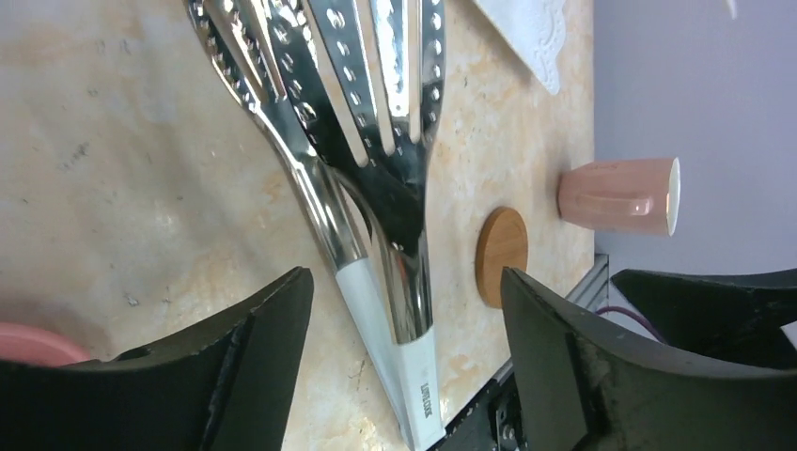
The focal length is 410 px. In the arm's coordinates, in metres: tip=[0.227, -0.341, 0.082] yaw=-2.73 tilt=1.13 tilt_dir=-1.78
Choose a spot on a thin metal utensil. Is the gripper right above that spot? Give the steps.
Thin metal utensil: pixel (230, 21)
Spot straight below the gripper: (288, 261)
Error right in the image ≈ -0.030 m
Error up in the image ≈ 0.103 m
Image right, in the arm's axes = (cos(yaw), sin(yaw)) = (cos(-2.73), sin(-2.73)) = (-0.916, -0.400)
Image up, in the arm's axes = (-sin(yaw), cos(yaw)) = (0.400, -0.916)
Move = error right × image right + error up × image up = -0.030 × (-0.916, -0.400) + 0.103 × (0.400, -0.916) = (0.069, -0.082) m
Goal = tip + move = (0.227, -0.341) + (0.069, -0.082) = (0.296, -0.423) m
Distance to move = √(0.069² + (-0.082)²) = 0.107 m
Lined up (within 0.02 m)? 0.107 ≥ 0.02, so no
